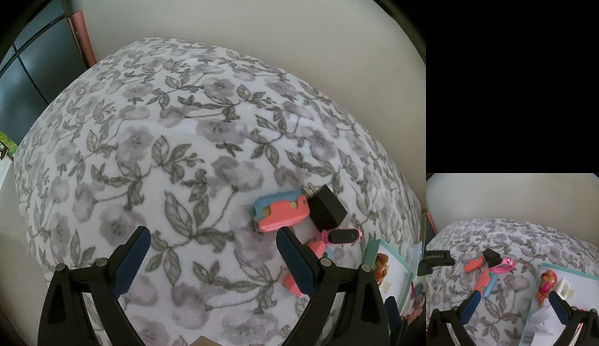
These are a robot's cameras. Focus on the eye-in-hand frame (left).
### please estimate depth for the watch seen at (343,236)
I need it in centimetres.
13.5

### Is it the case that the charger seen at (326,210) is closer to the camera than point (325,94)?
yes

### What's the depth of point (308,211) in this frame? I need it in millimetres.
169

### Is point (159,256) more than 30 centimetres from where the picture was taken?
no

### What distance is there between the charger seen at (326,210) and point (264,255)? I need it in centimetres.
9.0

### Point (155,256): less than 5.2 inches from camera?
no

